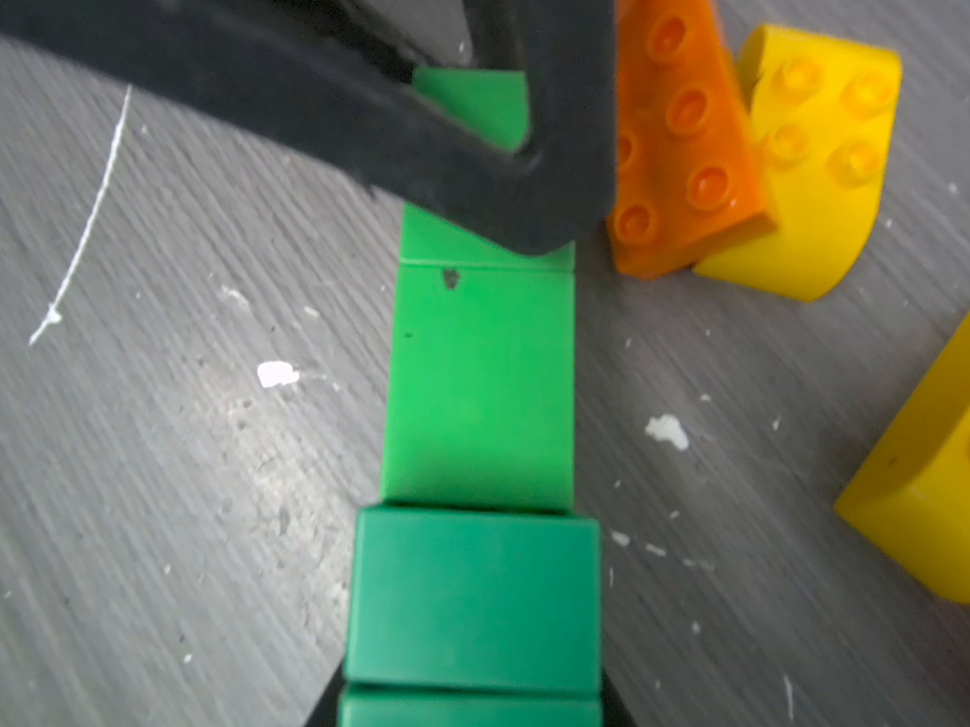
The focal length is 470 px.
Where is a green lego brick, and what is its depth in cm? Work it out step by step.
Position in the image: (430, 624)
Edges: (351, 593), (599, 608)
Apparent size = √((599 − 351)² + (608 − 593)²) = 248 px
True size ≈ 3.2 cm
Depth = focal length × true size ÷ apparent size = 470 × 3.2 ÷ 248 = 6.1 cm
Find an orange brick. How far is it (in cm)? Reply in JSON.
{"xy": [690, 205], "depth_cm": 9.7}
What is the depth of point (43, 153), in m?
0.141
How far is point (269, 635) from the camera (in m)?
0.121
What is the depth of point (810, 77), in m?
0.109
